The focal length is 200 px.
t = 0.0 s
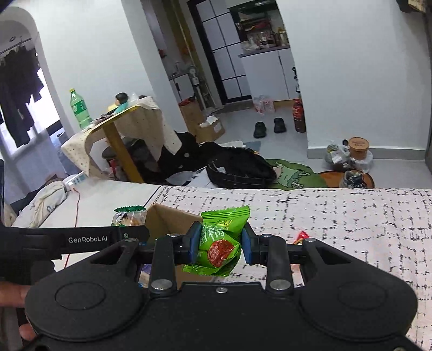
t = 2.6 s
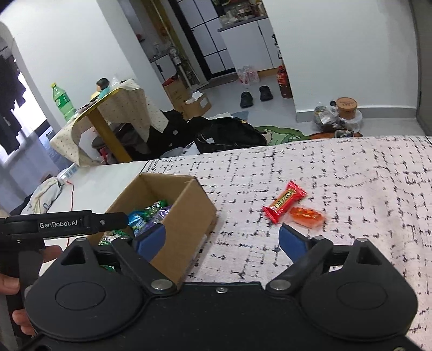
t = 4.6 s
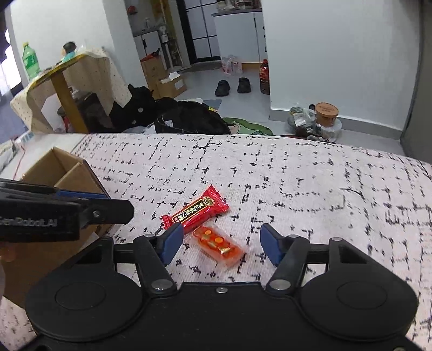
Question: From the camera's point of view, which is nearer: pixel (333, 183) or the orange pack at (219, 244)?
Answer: orange pack at (219, 244)

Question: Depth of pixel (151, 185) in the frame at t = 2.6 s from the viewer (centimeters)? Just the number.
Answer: 38.6

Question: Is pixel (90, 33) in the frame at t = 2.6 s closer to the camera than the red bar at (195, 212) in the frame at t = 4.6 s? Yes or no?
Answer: no

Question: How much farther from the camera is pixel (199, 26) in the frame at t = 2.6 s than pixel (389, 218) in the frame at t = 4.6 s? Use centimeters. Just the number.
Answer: 228.0

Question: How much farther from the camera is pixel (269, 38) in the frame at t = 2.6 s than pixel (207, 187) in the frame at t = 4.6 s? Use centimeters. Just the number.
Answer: 164.6

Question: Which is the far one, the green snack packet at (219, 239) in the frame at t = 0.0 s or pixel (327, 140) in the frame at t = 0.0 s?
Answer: pixel (327, 140) in the frame at t = 0.0 s

